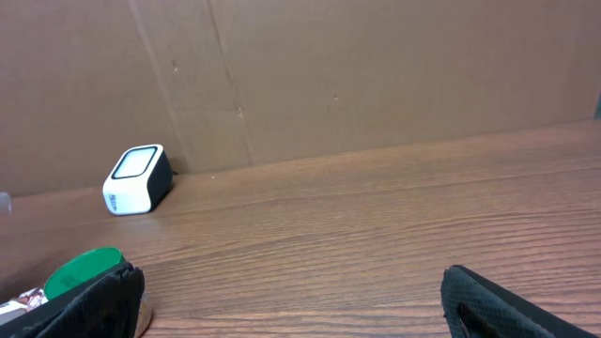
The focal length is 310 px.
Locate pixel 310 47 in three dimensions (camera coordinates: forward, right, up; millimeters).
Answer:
(548, 23, 217)

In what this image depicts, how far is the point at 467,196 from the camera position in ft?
1.381

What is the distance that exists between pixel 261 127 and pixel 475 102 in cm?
41.3

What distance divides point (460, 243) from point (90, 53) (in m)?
0.703

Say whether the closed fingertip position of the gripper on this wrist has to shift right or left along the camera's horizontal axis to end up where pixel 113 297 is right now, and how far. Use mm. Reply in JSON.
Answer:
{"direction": "left", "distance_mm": 49}

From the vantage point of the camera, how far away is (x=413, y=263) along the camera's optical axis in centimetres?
33.0

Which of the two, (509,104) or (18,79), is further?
(18,79)

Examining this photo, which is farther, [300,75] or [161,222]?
[300,75]

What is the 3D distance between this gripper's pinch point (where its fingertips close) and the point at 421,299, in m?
0.244

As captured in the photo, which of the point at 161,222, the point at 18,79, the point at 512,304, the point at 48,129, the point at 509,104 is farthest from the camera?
the point at 48,129

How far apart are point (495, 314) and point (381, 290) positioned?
0.255m

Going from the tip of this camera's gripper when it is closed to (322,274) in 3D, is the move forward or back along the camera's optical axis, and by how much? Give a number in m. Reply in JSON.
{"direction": "forward", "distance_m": 0.246}

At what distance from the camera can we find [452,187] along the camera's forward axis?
0.446 meters

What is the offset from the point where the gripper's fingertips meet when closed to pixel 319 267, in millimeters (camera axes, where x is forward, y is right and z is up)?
(257, 26, -80)

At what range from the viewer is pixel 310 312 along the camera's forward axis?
0.299 meters

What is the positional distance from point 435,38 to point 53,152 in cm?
84.2

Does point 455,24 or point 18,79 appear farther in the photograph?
point 18,79

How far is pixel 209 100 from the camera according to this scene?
0.608 metres

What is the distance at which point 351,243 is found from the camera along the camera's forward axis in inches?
14.89

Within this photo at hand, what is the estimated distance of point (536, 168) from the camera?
1.482 feet

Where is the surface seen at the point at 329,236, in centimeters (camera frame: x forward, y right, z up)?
(40.0, 4.1, -9.0)

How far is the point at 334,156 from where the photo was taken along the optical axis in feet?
2.045

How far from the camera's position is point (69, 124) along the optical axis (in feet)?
2.165

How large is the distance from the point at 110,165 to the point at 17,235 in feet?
0.685

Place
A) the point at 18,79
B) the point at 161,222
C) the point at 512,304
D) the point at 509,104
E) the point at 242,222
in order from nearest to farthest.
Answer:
the point at 512,304 → the point at 242,222 → the point at 161,222 → the point at 509,104 → the point at 18,79

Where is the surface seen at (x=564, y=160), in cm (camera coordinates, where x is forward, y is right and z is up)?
(45.9, 40.6, 1.2)

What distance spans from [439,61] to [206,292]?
0.526 metres
